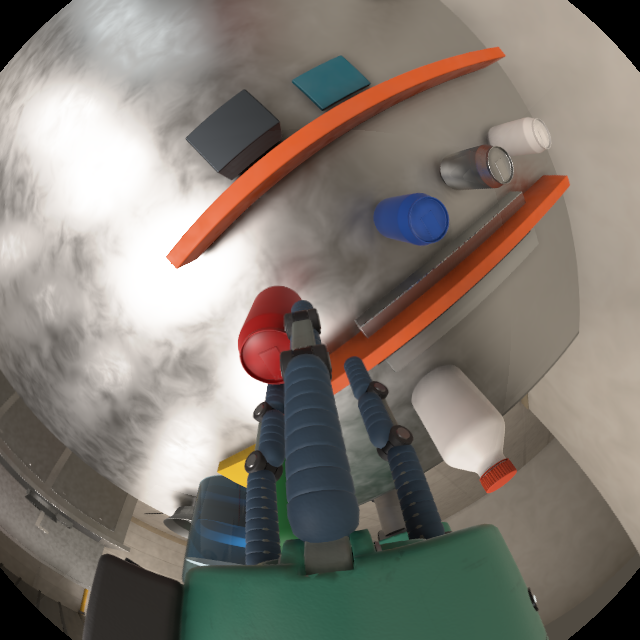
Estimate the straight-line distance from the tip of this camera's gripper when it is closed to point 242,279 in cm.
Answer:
17.2

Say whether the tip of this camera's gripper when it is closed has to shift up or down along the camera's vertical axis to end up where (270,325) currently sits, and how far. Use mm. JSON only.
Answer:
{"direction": "up", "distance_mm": 27}

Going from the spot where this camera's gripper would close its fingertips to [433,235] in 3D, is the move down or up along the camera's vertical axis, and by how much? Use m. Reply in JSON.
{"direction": "up", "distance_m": 0.108}

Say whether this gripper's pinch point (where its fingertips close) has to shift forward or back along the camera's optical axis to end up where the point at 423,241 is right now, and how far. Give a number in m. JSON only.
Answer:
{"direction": "forward", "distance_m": 0.024}

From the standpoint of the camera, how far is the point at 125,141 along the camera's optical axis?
0.628 feet

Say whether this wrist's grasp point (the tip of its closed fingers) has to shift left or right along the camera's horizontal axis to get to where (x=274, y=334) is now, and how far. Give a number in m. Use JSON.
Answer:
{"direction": "left", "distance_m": 0.024}

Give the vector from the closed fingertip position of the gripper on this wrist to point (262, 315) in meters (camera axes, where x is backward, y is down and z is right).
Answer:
(0.013, -0.033, -0.033)

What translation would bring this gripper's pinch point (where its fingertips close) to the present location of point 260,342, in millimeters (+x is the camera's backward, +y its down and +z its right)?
(19, -16, -33)

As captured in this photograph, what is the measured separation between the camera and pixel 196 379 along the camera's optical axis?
346 mm

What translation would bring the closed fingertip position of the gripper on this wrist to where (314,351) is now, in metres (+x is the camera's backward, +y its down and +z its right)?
(0.085, -0.019, 0.003)

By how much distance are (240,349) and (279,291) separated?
0.074m

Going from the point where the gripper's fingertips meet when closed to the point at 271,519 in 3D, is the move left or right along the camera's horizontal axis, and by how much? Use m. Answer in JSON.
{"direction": "left", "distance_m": 0.017}

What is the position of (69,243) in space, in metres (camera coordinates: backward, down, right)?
(-0.228, -0.123, -0.403)

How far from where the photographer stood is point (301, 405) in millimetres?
63

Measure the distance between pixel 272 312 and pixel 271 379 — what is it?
4.8 centimetres

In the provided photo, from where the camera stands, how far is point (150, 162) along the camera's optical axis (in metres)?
0.214

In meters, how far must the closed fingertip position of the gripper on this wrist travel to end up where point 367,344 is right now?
0.146

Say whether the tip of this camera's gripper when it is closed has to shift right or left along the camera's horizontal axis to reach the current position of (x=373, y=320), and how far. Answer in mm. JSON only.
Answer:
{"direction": "right", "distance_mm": 73}

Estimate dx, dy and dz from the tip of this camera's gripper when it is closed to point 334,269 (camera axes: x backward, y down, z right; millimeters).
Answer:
(-128, -94, 23)

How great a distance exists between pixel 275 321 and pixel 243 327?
25 mm
